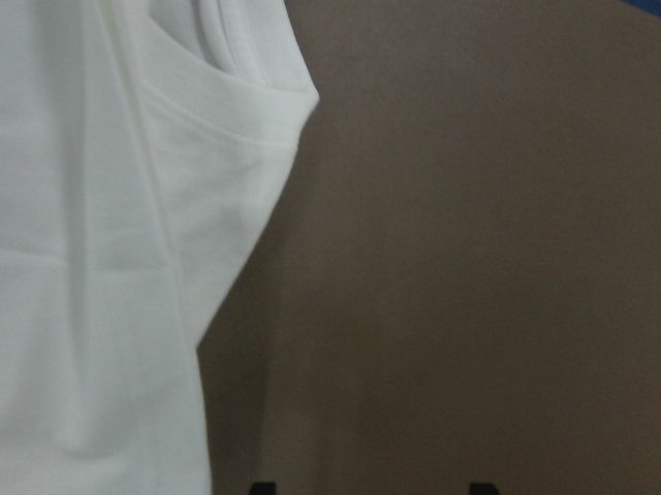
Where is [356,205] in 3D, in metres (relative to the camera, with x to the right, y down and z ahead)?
(0.011, -0.017, 0.201)

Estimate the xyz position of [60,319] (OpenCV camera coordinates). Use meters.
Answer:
(-0.093, 0.025, 0.163)

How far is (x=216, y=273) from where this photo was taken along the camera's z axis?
0.180m

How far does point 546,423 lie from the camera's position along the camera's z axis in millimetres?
221

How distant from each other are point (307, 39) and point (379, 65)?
0.109ft

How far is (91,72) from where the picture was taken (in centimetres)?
17.2

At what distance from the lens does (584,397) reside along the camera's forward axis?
0.749 ft

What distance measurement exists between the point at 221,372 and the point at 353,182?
0.304ft

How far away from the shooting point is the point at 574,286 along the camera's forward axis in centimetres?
23.2

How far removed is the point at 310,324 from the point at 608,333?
15.3cm

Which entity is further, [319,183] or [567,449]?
[567,449]

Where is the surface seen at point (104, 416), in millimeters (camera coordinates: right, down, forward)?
(-79, 59, 165)

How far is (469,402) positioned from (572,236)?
0.097m

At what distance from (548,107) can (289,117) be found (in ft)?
0.437

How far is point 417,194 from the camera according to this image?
21.0 cm

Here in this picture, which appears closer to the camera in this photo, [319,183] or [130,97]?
[130,97]

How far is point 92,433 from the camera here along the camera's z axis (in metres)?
0.164

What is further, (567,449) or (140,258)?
(567,449)

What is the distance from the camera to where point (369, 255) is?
20.0 centimetres

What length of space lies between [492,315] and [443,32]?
0.132 meters

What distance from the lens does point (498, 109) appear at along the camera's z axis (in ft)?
0.743
